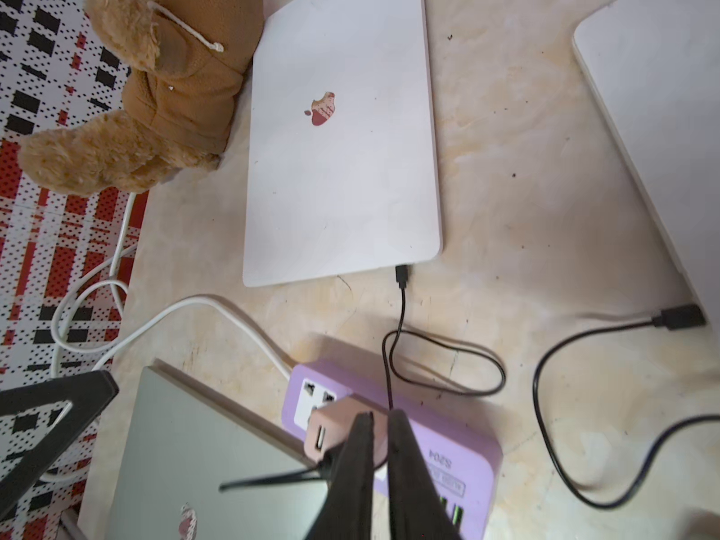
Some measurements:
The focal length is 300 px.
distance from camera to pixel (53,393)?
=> 6.3 inches
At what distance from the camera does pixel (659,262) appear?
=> 6.3 inches
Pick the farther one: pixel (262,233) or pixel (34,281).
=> pixel (34,281)
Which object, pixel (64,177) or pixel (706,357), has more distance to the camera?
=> pixel (64,177)
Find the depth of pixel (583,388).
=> 6.7 inches
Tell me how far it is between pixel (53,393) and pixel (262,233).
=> 7.5 inches
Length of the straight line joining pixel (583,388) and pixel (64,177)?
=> 19.0 inches
